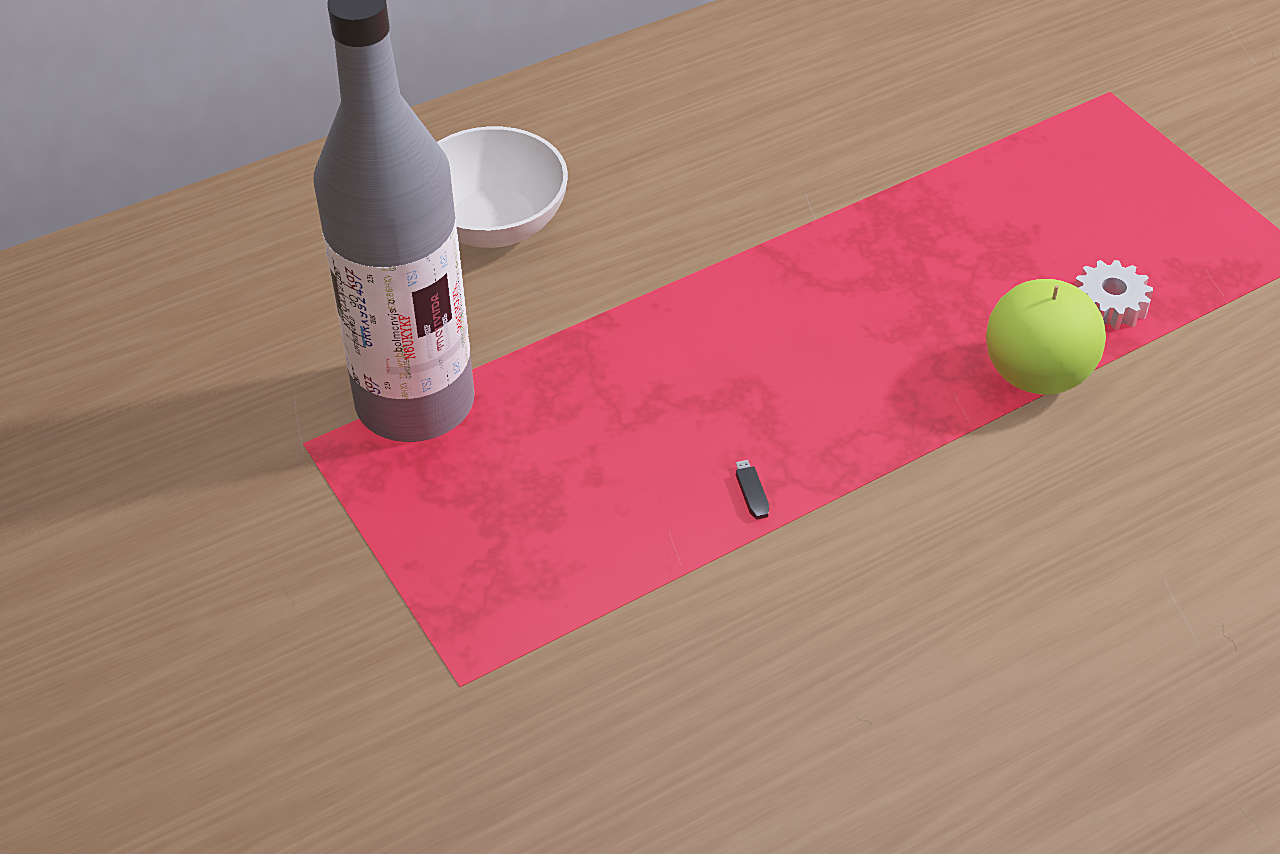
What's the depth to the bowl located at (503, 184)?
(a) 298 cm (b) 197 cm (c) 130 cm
(c) 130 cm
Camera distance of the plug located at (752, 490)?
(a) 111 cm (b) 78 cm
(a) 111 cm
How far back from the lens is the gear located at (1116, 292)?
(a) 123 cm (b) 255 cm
(a) 123 cm
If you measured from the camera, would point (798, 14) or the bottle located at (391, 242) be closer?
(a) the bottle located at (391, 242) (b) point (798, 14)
(a) the bottle located at (391, 242)
